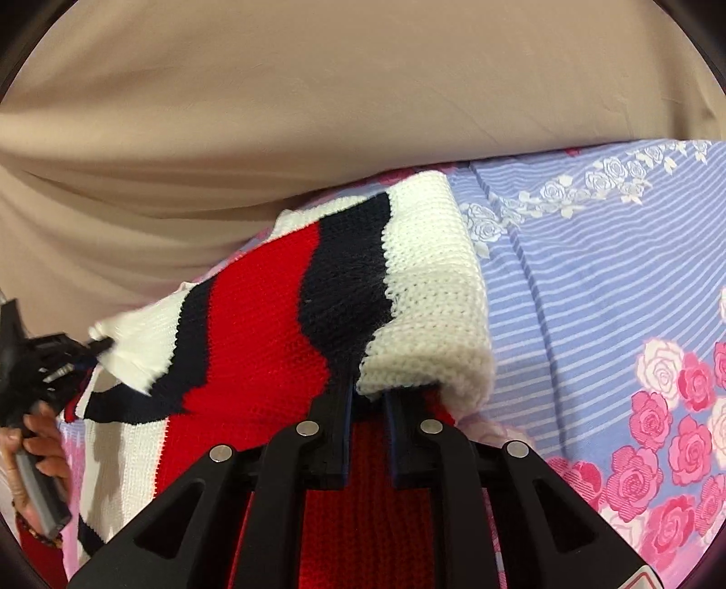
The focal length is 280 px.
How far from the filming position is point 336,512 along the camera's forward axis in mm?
81

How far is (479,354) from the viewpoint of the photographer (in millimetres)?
92

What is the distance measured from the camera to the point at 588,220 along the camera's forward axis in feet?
0.455

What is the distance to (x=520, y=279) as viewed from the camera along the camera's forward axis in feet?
0.475

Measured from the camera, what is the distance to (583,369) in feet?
0.334

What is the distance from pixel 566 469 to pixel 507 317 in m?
0.087

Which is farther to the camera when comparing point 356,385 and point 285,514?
point 356,385

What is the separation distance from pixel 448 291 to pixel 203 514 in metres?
0.111

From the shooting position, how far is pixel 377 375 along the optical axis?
9.5 centimetres

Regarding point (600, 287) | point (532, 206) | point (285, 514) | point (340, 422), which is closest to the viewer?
point (285, 514)

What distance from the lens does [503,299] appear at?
144 mm

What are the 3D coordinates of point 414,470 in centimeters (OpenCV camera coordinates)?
(1.3, 4.5, 6.4)

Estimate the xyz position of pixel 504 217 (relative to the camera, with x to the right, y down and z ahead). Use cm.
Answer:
(9.8, -5.8, 17.3)

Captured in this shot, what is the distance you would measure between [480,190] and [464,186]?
16 mm

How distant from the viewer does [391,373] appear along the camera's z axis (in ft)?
0.307

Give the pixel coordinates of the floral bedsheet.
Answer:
(612, 281)

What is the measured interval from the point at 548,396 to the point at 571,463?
0.036 meters

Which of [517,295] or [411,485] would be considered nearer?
[411,485]
